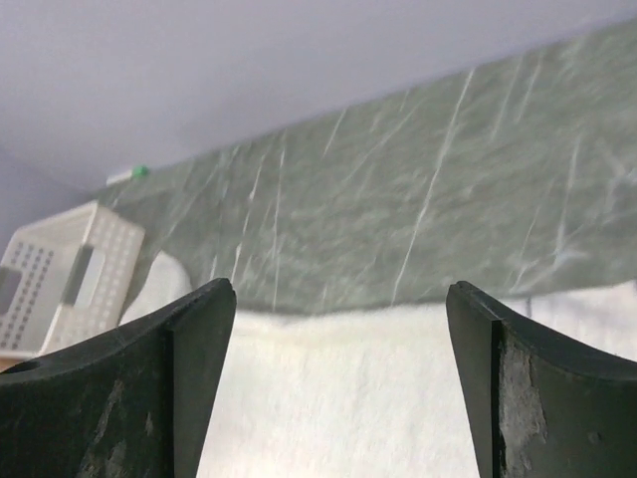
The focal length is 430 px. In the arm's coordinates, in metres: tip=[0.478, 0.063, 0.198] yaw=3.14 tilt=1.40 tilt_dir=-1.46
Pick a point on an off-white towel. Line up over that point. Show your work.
Off-white towel: pixel (338, 402)
Going straight down, the gripper lands at: (502, 378)
Offset right in the image ≈ -0.135 m
Offset up in the image ≈ -0.006 m
Image right, in the arm's axes = (cos(yaw), sin(yaw)) = (cos(3.14), sin(3.14)) = (-1.000, 0.002)
Image up, in the arm's axes = (-sin(yaw), cos(yaw)) = (-0.002, -1.000)
Move = offset right × image right + offset up × image up = -0.135 × (-1.000, 0.002) + (-0.006) × (-0.002, -1.000) = (0.135, 0.006) m
Goal = tip + move = (0.478, 0.063) + (0.135, 0.006) = (0.613, 0.069) m
Distance to move = √(0.135² + 0.006²) = 0.135 m
Lined up already (within 0.02 m)? 0.135 ≥ 0.02, so no
